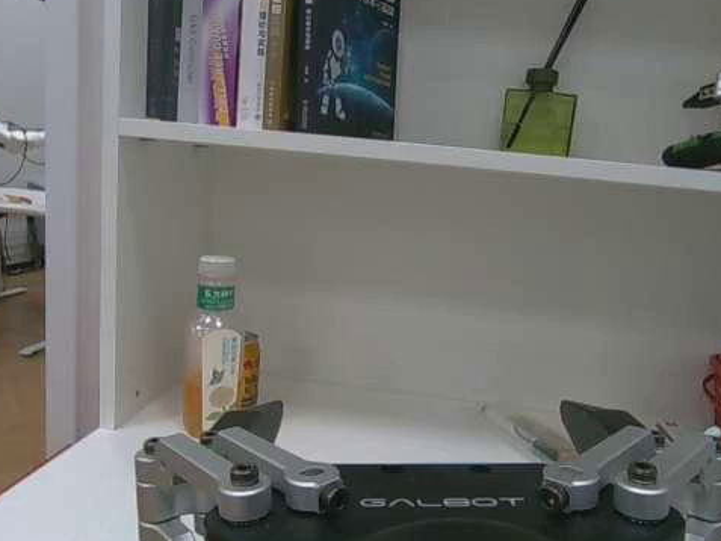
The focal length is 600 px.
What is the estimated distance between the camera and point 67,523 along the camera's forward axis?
49.3cm

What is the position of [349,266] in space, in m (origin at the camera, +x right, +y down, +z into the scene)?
(-0.014, -0.005, 0.825)

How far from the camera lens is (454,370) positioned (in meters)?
0.822

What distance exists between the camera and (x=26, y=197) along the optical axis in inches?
130.40

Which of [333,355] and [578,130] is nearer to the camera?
[578,130]

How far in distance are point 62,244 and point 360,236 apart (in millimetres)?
444

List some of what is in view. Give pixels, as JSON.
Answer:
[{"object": "green toy car", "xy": [703, 151]}]

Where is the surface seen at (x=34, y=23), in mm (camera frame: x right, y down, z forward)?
(-2248, -1707, 4224)

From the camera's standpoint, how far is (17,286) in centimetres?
434.2

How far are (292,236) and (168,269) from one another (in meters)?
0.173

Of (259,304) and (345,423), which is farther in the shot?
(259,304)

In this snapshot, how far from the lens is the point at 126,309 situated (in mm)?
657

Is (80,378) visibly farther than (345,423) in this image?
Yes

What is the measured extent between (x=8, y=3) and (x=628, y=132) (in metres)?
5.028

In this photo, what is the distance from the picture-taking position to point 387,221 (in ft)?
2.650

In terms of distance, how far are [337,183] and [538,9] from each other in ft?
1.107

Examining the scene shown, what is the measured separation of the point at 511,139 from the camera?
0.725 m

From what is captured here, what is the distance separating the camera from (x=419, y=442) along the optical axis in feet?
2.272
